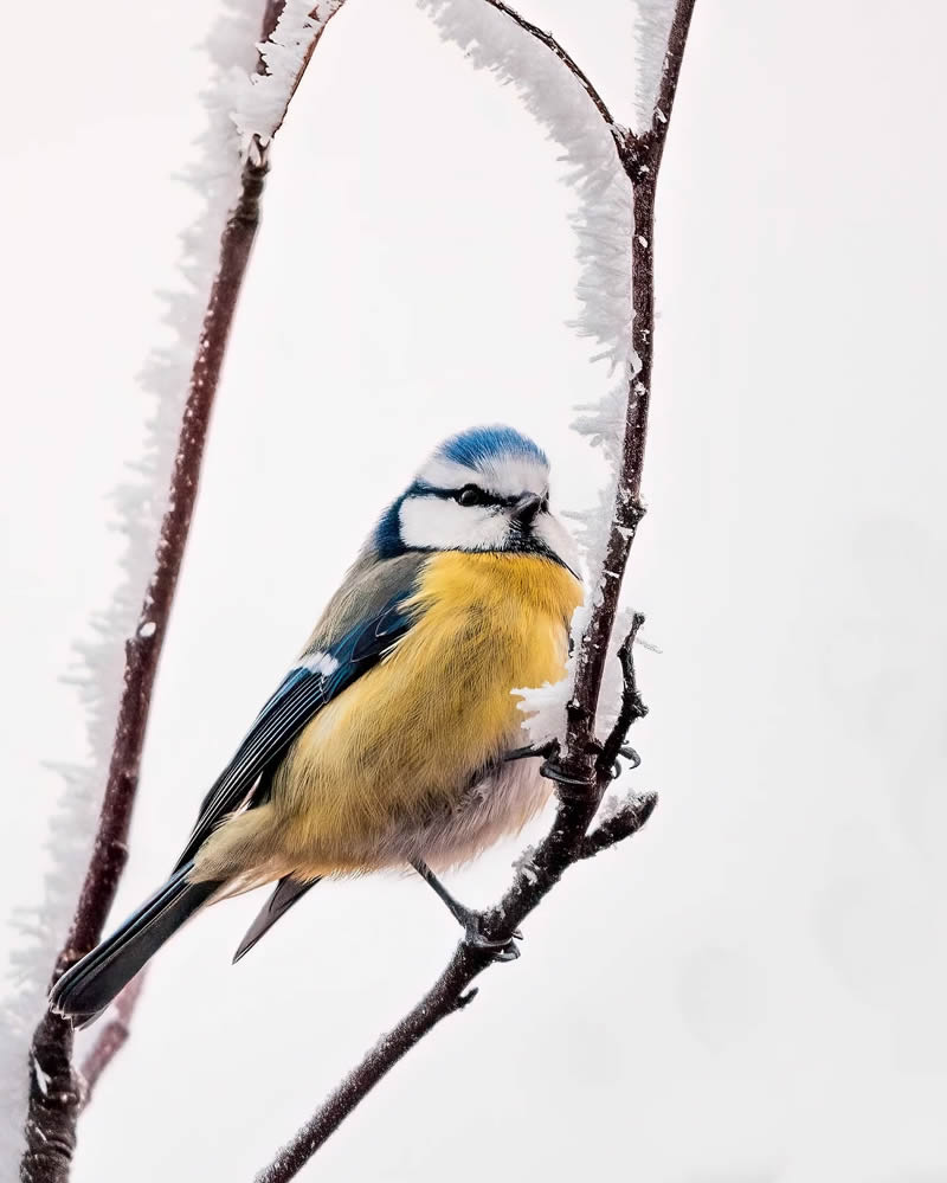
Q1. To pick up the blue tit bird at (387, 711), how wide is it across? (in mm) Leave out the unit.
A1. 42

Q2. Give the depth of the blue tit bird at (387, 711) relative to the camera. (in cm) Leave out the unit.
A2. 29.0

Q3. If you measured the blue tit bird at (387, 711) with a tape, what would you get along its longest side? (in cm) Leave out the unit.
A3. 10.9

